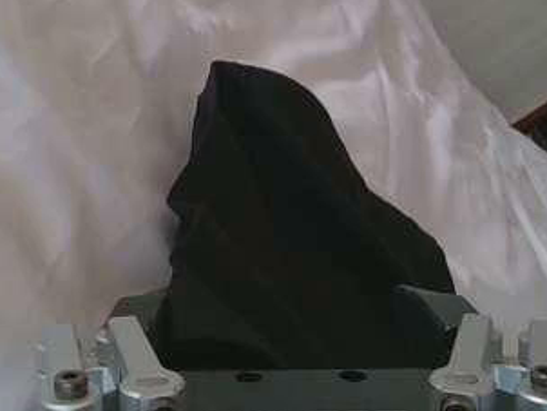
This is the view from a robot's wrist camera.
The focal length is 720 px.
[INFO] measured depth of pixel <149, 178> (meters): 0.27
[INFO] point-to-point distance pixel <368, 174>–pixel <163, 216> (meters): 0.24
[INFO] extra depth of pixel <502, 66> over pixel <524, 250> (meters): 2.82
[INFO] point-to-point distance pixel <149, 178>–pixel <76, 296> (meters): 0.08
